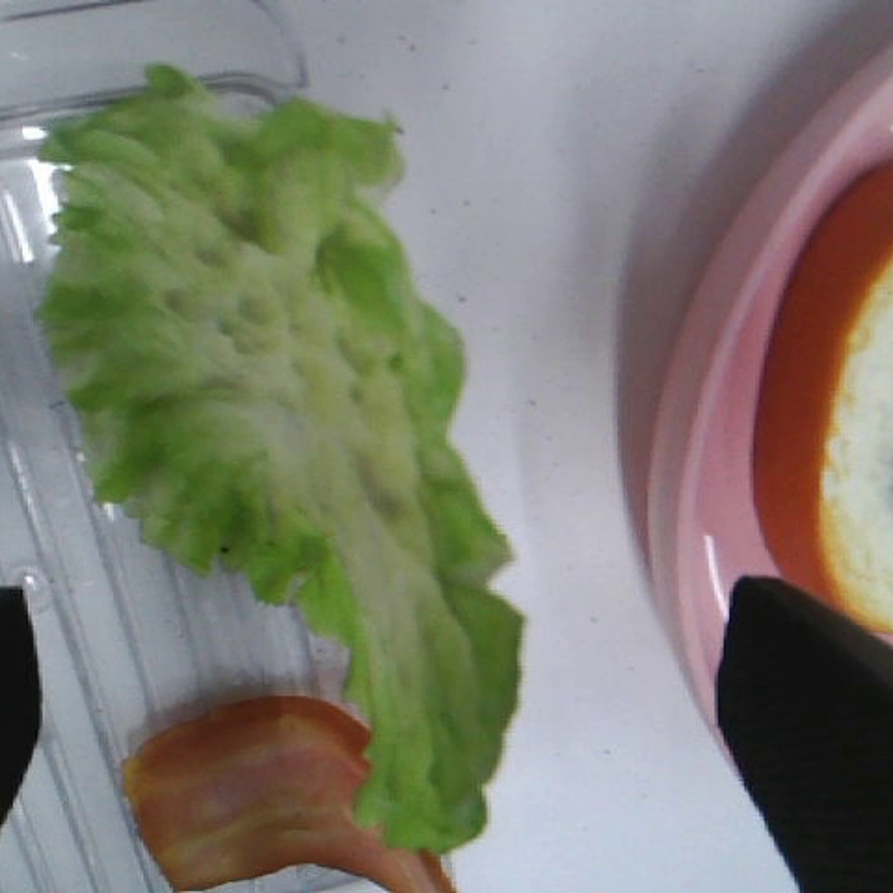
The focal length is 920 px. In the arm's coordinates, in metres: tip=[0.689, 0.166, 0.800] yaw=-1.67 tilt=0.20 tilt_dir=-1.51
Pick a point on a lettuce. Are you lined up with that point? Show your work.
Lettuce: at (279, 482)
Going straight down, the gripper lands at: (377, 646)
Error right in the image ≈ -0.007 m
Error up in the image ≈ 0.003 m
Image right, in the arm's axes = (cos(yaw), sin(yaw)) = (cos(-1.67), sin(-1.67)) = (-0.099, -0.995)
Image up, in the arm's axes = (-sin(yaw), cos(yaw)) = (0.995, -0.099)
Move = error right * image right + error up * image up = -0.007 * (-0.099, -0.995) + 0.003 * (0.995, -0.099) = (0.004, 0.007) m
Target = tip + move = (0.689, 0.166) + (0.004, 0.007) = (0.693, 0.173) m
Distance to move = sqrt(0.004^2 + 0.007^2) = 0.008 m
Lined up (within 0.02 m)? 0.008 < 0.02, so yes
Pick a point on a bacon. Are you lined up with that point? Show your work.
Bacon: at (261, 810)
Going straight down, the gripper lands at: (377, 646)
Error right in the image ≈ -0.011 m
Error up in the image ≈ -0.079 m
Image right, in the arm's axes = (cos(yaw), sin(yaw)) = (cos(-1.67), sin(-1.67)) = (-0.099, -0.995)
Image up, in the arm's axes = (-sin(yaw), cos(yaw)) = (0.995, -0.099)
Move = error right * image right + error up * image up = -0.011 * (-0.099, -0.995) + (-0.079) * (0.995, -0.099) = (-0.078, 0.019) m
Target = tip + move = (0.689, 0.166) + (-0.078, 0.019) = (0.611, 0.185) m
Distance to move = sqrt((-0.078)^2 + 0.019^2) = 0.080 m
Lined up (within 0.02 m)? 0.080 >= 0.02, so no
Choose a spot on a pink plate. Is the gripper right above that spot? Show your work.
Pink plate: at (700, 540)
Going straight down, the gripper lands at: (377, 646)
Error right in the image ≈ 0.079 m
Error up in the image ≈ -0.016 m (measured in the arm's xy plane; from this camera angle, the point appears above the landing spot)
Image right, in the arm's axes = (cos(yaw), sin(yaw)) = (cos(-1.67), sin(-1.67)) = (-0.099, -0.995)
Image up, in the arm's axes = (-sin(yaw), cos(yaw)) = (0.995, -0.099)
Move = error right * image right + error up * image up = 0.079 * (-0.099, -0.995) + (-0.016) * (0.995, -0.099) = (-0.024, -0.077) m
Target = tip + move = (0.689, 0.166) + (-0.024, -0.077) = (0.665, 0.089) m
Distance to move = sqrt((-0.024)^2 + (-0.077)^2) = 0.081 m
Lined up (within 0.02 m)? 0.081 >= 0.02, so no
